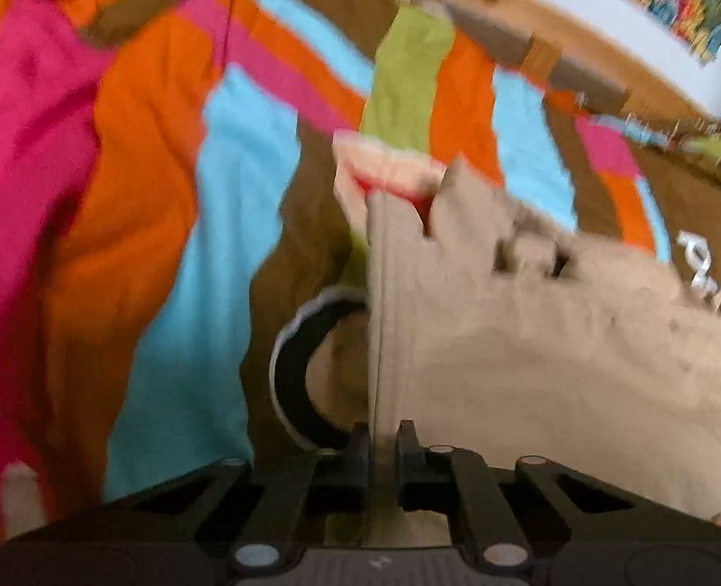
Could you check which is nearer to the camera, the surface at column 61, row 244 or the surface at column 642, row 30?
The surface at column 61, row 244.

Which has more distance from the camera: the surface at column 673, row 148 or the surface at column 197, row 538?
The surface at column 673, row 148.

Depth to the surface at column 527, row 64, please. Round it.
About 0.52 m.

